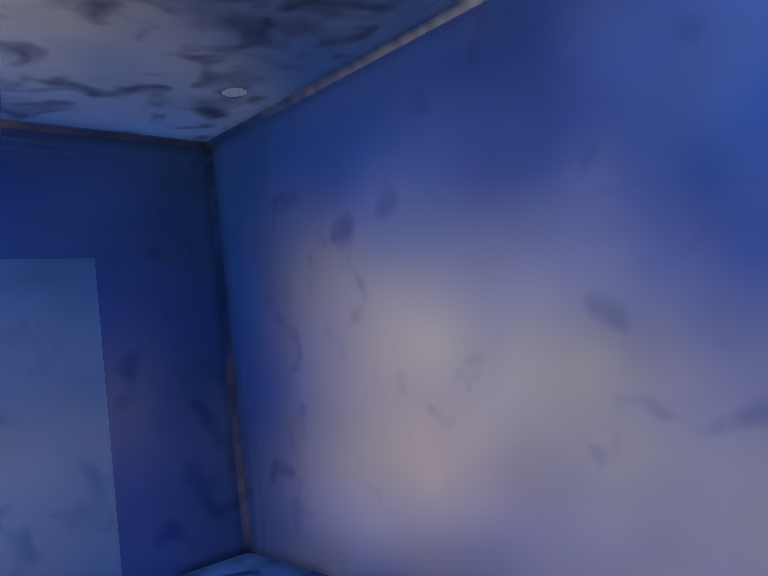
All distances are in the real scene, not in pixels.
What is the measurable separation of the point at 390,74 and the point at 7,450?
0.242 m

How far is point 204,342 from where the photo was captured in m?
0.395

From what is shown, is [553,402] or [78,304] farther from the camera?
[78,304]

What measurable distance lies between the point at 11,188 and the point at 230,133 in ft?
0.377

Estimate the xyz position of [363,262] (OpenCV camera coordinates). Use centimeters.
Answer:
(-0.9, -1.1, 31.6)

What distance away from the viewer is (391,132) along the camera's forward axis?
299 mm

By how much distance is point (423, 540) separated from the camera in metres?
0.295

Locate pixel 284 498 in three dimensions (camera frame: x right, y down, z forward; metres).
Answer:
(-0.052, 0.111, 0.369)

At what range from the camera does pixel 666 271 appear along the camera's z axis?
214 mm

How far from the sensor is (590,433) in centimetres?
23.5

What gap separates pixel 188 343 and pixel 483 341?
19.0cm

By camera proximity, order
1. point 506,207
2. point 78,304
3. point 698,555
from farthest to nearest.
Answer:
point 78,304, point 506,207, point 698,555

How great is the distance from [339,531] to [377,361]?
0.090m

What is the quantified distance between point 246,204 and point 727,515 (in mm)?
276

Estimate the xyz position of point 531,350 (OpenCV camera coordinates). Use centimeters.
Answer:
(5.3, 2.2, 25.1)

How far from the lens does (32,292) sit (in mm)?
337

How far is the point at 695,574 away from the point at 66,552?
10.88 inches

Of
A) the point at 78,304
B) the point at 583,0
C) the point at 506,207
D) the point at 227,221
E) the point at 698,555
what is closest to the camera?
the point at 698,555

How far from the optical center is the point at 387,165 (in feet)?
0.990

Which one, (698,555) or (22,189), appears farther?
(22,189)

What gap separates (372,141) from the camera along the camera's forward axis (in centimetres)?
30.8

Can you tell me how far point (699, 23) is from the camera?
20.3 cm

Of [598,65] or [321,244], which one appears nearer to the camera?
[598,65]
